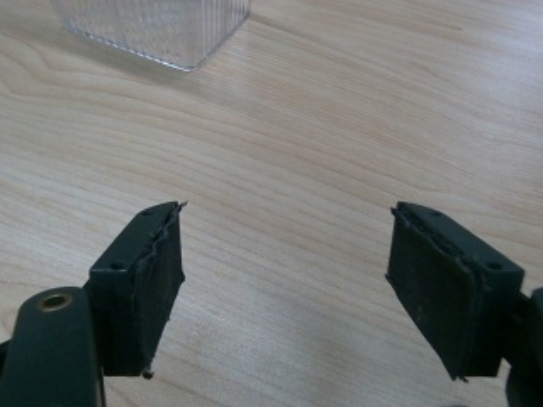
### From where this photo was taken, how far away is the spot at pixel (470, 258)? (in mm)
73 millimeters

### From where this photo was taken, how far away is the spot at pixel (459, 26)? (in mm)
265 millimeters

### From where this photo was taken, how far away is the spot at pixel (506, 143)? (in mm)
200 millimeters

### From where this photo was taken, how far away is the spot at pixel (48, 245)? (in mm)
144 millimeters

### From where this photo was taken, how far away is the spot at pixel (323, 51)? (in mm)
234 millimeters

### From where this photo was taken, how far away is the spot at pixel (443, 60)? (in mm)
239 millimeters

